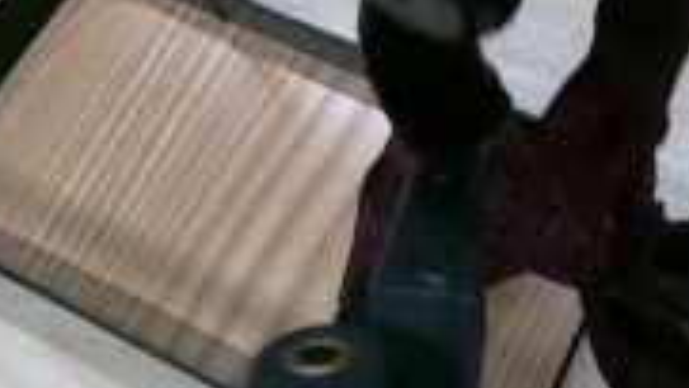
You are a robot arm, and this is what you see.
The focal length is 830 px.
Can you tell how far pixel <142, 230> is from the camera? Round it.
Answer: Roughly 26 cm from the viewpoint.
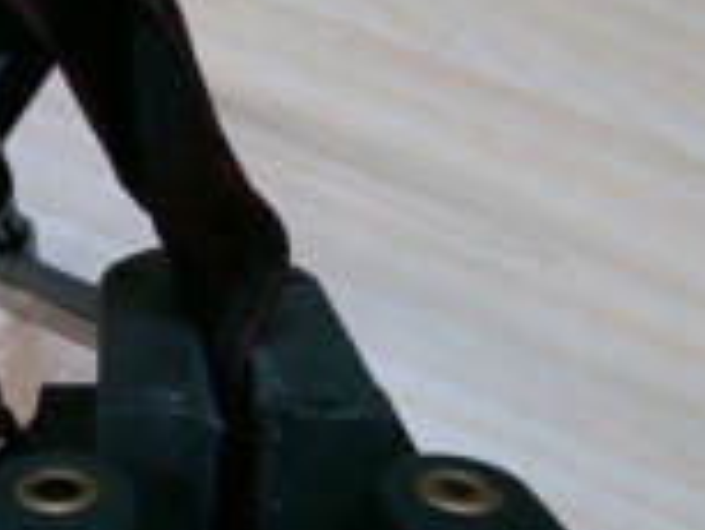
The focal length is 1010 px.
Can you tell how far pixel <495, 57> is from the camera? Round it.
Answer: Roughly 32 cm from the viewpoint.
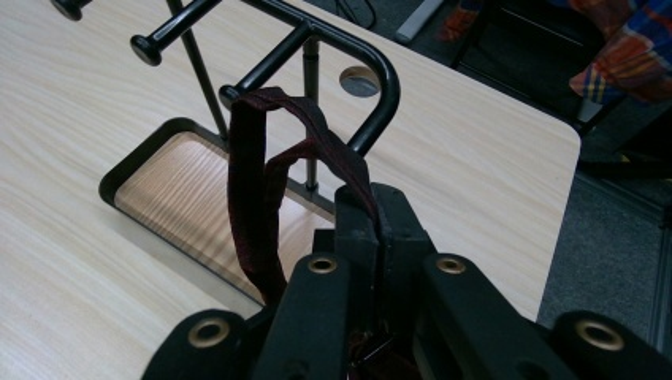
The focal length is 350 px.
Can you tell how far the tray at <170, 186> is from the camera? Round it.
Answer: Roughly 30 cm from the viewpoint.
